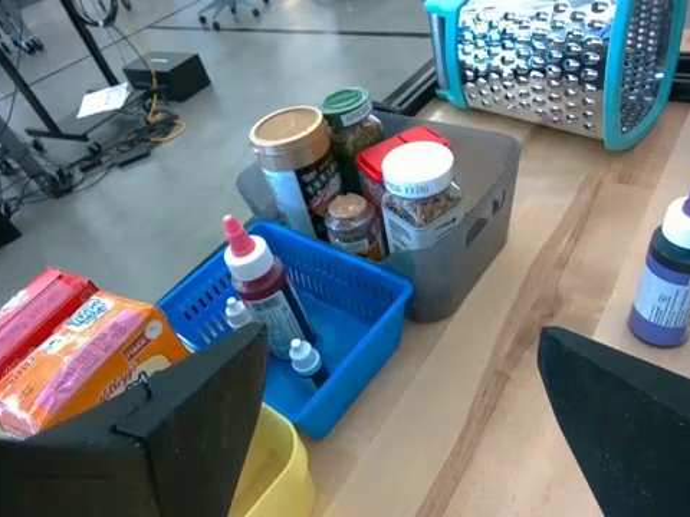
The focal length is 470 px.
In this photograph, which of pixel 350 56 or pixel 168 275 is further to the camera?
pixel 350 56

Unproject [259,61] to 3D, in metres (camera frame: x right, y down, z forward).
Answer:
(-0.600, -1.392, 3.306)

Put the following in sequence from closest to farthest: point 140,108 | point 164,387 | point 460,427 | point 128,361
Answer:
point 164,387, point 128,361, point 460,427, point 140,108

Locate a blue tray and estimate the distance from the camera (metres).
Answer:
(358, 310), 0.348 metres

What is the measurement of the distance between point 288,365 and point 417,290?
4.23 inches

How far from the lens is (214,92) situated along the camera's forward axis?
10.086 ft

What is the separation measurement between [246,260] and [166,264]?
173.0 centimetres

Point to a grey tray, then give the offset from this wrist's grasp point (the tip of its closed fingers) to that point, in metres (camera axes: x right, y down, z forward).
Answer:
(475,216), offset (0.073, -0.048, 0.201)

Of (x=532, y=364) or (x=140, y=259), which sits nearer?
(x=532, y=364)

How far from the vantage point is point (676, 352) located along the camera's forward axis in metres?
0.275

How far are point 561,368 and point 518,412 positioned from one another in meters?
0.200

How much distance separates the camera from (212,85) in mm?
3170

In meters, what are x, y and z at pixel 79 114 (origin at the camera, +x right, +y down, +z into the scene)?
(-1.639, -0.893, 2.929)

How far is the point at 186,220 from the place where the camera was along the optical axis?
207.9 cm

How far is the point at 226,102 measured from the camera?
114.84 inches

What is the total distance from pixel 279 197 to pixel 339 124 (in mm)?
75

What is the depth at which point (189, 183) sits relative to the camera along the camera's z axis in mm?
2303

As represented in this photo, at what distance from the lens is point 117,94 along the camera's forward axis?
117.57 inches

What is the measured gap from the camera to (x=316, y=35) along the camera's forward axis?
3.412m
